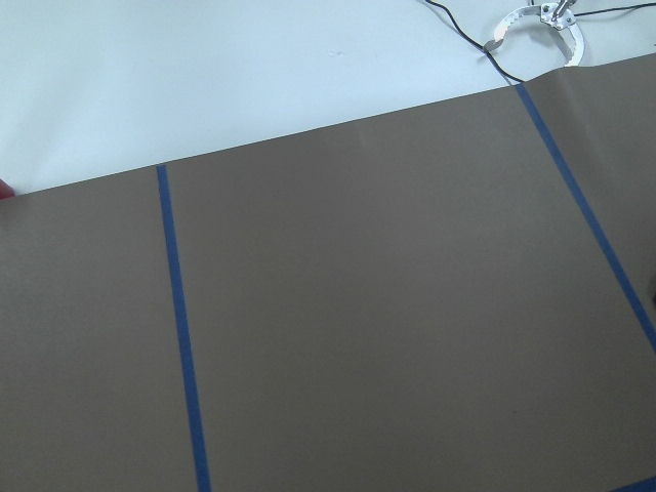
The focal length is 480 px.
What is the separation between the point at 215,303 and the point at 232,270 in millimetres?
35

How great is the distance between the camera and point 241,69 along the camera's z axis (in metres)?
0.681

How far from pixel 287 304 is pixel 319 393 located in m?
0.083

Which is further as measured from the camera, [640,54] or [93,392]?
[640,54]

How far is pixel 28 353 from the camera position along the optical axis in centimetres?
41.8

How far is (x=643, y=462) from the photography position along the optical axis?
0.382 m

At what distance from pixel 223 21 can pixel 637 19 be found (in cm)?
62.9

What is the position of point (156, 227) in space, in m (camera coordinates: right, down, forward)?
(-0.168, -0.021, 0.466)

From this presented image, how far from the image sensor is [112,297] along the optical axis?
43.8cm

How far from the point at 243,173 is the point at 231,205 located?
1.50 inches

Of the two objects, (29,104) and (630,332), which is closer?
(630,332)

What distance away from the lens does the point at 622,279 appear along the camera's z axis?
444 mm

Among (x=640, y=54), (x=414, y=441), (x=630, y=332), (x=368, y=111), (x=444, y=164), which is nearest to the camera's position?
(x=414, y=441)

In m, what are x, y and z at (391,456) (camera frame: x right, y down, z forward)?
(0.050, 0.168, 0.385)

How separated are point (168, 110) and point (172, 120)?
18 mm

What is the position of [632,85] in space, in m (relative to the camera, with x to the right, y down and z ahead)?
(0.342, -0.184, 0.533)

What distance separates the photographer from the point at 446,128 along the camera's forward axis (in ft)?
1.676

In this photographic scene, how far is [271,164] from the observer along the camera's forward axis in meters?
0.494

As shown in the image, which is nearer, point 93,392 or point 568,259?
point 93,392

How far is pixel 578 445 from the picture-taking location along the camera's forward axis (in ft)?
1.270

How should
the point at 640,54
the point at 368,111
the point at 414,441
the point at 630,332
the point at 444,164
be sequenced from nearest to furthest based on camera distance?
1. the point at 414,441
2. the point at 630,332
3. the point at 444,164
4. the point at 368,111
5. the point at 640,54

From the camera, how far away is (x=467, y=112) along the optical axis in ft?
1.703

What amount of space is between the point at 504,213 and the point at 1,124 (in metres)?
0.658
